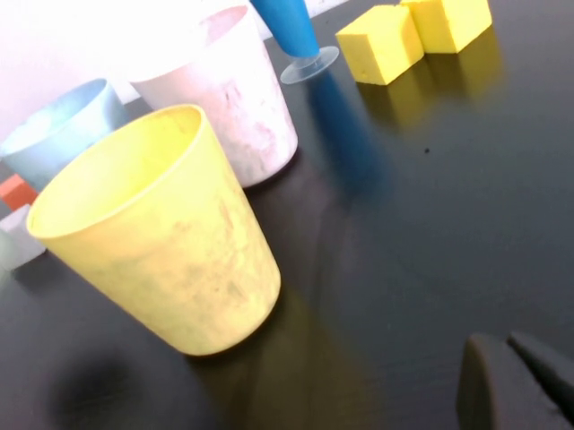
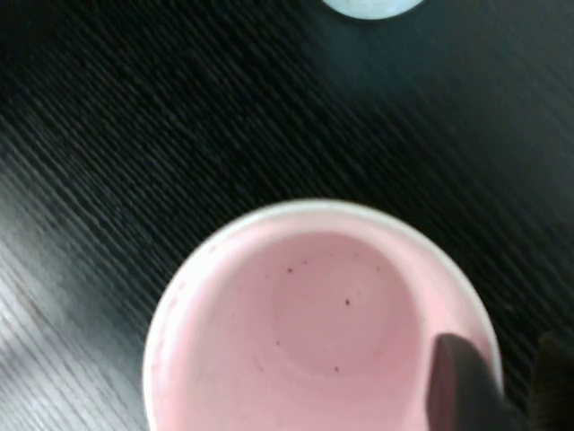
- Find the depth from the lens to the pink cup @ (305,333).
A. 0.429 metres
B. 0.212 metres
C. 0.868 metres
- B
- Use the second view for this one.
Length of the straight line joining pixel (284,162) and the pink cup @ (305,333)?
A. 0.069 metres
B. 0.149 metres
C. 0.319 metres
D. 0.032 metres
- A
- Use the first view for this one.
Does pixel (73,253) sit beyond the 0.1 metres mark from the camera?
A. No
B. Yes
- B
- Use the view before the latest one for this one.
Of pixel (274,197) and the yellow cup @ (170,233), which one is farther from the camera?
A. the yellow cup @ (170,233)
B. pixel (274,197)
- B
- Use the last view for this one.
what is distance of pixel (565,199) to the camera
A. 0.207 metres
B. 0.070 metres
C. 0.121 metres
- A
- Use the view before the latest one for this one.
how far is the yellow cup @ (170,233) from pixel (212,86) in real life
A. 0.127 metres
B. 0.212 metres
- A
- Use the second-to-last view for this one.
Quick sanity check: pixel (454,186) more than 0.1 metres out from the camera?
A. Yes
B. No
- A
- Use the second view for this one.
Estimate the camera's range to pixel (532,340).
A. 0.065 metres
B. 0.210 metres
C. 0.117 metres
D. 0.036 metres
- B
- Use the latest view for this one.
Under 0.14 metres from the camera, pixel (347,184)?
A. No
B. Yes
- A
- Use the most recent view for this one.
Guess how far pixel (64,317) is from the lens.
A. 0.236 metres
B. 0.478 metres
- A
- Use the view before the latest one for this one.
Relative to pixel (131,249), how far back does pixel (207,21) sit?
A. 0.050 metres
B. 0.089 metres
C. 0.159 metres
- C
